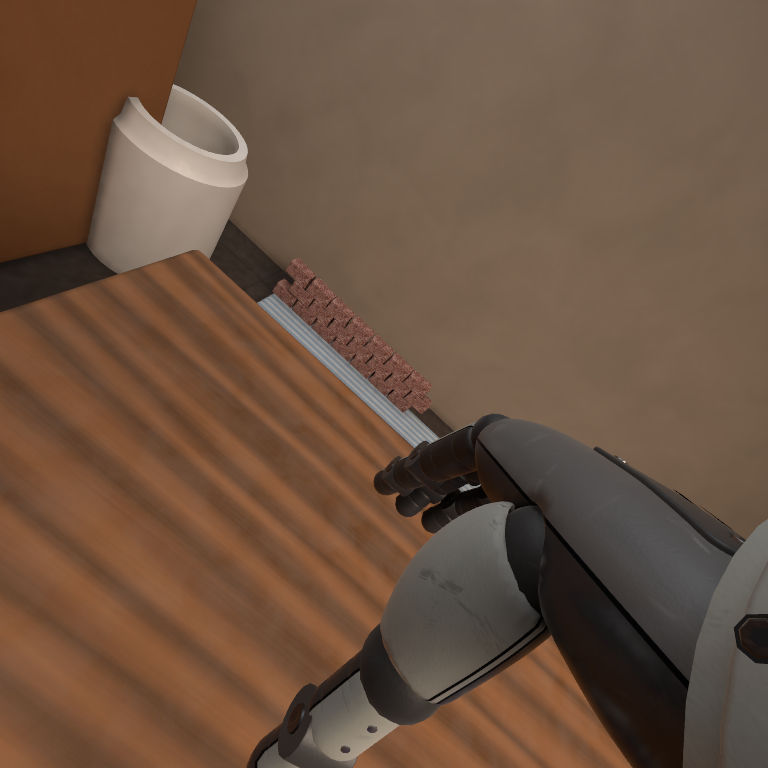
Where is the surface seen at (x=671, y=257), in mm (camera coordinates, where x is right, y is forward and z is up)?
(1041, 1457, 458)

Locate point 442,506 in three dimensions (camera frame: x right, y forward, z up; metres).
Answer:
(0.025, 0.175, -0.053)

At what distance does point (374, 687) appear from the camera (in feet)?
0.257

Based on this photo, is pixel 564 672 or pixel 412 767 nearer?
pixel 412 767

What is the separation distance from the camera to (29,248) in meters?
1.244

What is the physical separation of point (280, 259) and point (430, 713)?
2.130 meters

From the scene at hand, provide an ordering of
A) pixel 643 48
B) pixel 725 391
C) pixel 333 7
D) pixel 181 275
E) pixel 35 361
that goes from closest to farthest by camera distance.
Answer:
pixel 35 361
pixel 181 275
pixel 643 48
pixel 333 7
pixel 725 391

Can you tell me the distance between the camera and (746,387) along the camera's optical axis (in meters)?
1.586

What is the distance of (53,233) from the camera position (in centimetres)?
127.5

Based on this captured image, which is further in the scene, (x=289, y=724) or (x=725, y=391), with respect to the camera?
(x=725, y=391)

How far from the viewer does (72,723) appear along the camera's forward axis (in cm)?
28.7

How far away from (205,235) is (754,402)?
2197 millimetres

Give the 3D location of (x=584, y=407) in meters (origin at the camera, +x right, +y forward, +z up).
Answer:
(0.927, 1.861, -0.109)

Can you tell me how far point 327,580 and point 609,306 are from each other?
1.594 metres

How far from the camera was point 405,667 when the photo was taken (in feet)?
0.246

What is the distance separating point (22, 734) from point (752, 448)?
2291 millimetres

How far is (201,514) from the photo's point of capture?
1.368ft

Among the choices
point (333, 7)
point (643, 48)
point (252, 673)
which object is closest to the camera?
point (252, 673)

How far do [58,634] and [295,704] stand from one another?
330 mm

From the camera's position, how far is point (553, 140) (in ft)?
4.608

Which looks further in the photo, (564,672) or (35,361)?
(564,672)

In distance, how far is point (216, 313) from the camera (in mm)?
580

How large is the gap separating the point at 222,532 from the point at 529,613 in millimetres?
419
